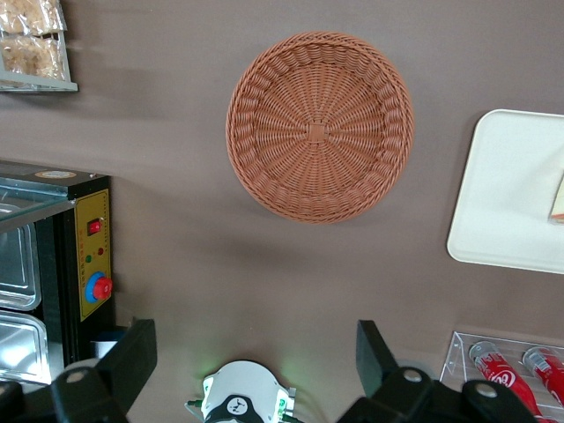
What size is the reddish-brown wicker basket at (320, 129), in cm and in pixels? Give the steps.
True size: about 29.0 cm
Opposite edges: (319, 32), (319, 222)
Apparent size = 222 - 32 = 190 px
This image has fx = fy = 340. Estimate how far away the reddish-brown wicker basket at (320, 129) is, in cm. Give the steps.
Distance from the camera = focal length * true size / apparent size = 340 * 29.0 / 190 = 51.9 cm
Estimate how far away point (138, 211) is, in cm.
66.4
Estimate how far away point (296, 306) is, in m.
0.686
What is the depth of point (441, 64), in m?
0.542
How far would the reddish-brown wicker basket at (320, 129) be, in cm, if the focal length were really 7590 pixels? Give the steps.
Distance from the camera = focal length * true size / apparent size = 7590 * 29.0 / 190 = 1158.5 cm
